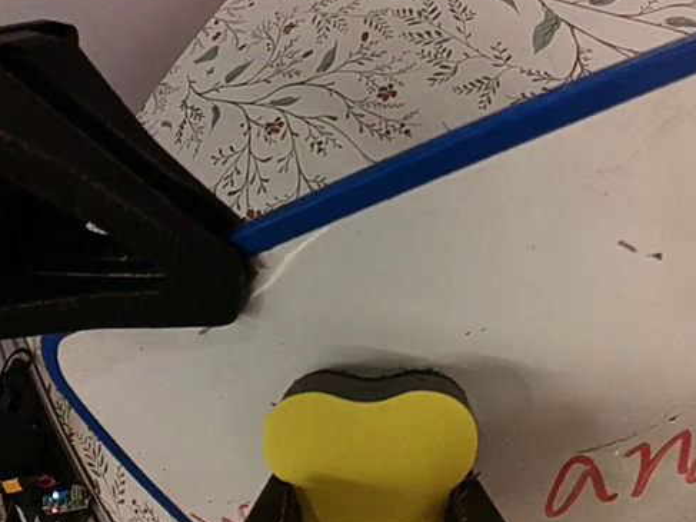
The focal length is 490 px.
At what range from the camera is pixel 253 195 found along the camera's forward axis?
0.336 metres

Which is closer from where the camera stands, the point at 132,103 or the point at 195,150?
the point at 195,150

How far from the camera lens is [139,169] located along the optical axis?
0.093 meters

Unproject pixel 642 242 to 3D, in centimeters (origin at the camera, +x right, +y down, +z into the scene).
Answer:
(5.1, -0.3, 7.4)

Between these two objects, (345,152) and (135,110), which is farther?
(135,110)

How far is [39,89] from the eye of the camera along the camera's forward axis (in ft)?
0.294

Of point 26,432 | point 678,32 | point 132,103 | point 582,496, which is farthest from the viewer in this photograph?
point 132,103

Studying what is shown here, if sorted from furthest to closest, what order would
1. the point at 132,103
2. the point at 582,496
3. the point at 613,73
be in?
the point at 132,103
the point at 582,496
the point at 613,73

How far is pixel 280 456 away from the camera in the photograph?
83mm

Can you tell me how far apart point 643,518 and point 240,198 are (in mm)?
307

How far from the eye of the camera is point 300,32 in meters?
0.376

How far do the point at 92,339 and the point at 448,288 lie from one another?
8.9 centimetres

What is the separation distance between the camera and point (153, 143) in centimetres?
9.6

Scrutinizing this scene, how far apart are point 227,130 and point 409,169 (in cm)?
32.6

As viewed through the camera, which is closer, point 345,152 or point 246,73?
point 345,152

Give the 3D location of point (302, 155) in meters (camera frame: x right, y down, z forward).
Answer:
(-0.032, -0.072, 0.327)

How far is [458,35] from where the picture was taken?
30.0cm

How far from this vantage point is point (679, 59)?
0.060m

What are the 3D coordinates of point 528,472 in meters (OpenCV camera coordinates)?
(0.042, 0.051, 0.104)

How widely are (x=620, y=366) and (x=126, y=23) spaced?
20.81 inches

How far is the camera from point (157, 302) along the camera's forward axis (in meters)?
0.092

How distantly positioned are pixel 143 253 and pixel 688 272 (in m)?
0.102

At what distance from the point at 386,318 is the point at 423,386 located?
0.049 feet
